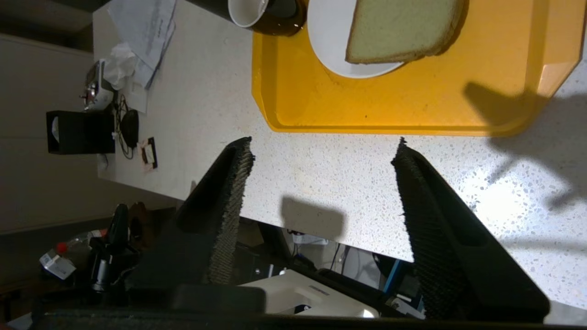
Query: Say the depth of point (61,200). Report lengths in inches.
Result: 76.1 inches
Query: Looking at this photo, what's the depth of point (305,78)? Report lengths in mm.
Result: 488 millimetres
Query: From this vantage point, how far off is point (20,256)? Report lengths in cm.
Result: 192.7 centimetres
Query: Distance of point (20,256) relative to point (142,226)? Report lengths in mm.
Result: 1560 millimetres
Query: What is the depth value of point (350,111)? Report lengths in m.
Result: 0.439 metres
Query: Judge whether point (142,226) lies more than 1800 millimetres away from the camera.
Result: no
